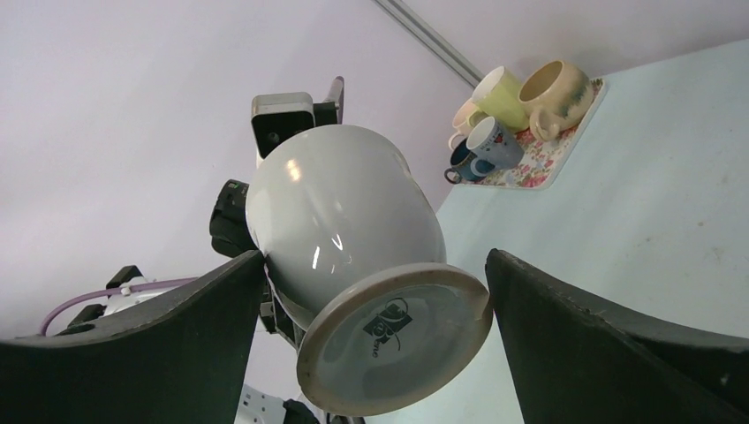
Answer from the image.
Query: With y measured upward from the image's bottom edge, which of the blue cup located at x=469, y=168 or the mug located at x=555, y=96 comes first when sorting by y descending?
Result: the mug
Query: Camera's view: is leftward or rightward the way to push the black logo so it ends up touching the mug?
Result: rightward
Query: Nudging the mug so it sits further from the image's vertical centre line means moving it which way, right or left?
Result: right
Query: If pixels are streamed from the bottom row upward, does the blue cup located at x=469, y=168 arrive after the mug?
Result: no
